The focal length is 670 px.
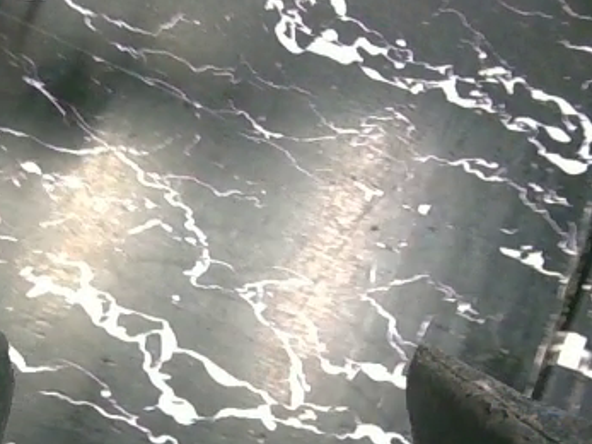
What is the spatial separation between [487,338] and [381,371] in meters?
0.067

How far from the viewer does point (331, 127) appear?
389mm

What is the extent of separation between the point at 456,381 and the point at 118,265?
252mm

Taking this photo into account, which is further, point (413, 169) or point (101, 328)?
point (413, 169)

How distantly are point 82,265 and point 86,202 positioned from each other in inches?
1.32

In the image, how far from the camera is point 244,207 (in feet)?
1.203

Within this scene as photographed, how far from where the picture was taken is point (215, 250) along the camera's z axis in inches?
14.10

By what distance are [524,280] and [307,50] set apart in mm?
183

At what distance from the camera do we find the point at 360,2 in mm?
407

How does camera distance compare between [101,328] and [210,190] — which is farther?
[210,190]

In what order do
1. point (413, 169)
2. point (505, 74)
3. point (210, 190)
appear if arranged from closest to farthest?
1. point (210, 190)
2. point (413, 169)
3. point (505, 74)

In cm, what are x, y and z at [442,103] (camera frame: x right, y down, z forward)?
(8.4, -6.8, 41.0)

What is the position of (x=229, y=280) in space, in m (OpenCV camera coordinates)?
(-0.036, 0.032, 0.357)

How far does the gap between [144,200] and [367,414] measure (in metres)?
0.167

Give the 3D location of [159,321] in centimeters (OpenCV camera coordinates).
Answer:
(-7.2, 5.2, 34.3)

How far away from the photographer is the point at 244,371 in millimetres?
351

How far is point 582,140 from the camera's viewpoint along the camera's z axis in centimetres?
43.1

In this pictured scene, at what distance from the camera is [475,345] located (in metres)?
0.390

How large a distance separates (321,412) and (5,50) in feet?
0.841

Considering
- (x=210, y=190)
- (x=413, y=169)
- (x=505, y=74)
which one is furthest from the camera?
(x=505, y=74)

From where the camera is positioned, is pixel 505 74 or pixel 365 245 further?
pixel 505 74

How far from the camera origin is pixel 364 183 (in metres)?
0.388

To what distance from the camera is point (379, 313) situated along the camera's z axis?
37.7cm
